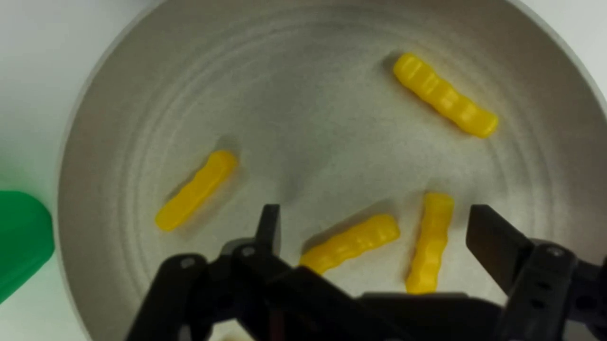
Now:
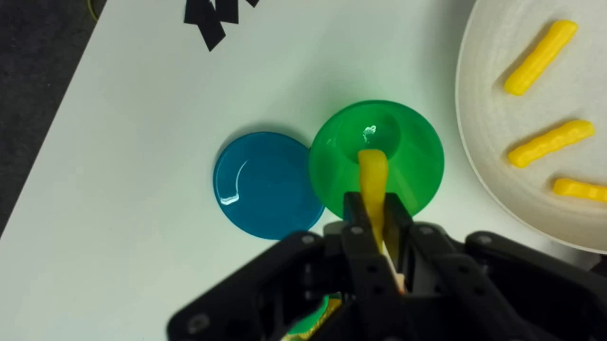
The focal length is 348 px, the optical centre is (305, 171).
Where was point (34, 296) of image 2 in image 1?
out of view
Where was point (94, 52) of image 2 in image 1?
out of view
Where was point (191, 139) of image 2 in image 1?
out of view
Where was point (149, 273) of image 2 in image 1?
out of view
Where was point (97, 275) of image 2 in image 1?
out of view
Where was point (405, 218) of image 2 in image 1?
on the gripper
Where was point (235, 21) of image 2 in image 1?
out of view
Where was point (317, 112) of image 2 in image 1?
out of view
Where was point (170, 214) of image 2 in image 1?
out of view
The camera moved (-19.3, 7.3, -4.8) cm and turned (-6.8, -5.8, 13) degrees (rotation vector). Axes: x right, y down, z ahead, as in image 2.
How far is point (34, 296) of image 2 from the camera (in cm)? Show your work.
In image 1: out of view, so can't triangulate
Estimated depth ≈ 39.5 cm
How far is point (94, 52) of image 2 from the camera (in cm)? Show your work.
In image 1: out of view, so can't triangulate
Estimated depth ≈ 29.0 cm
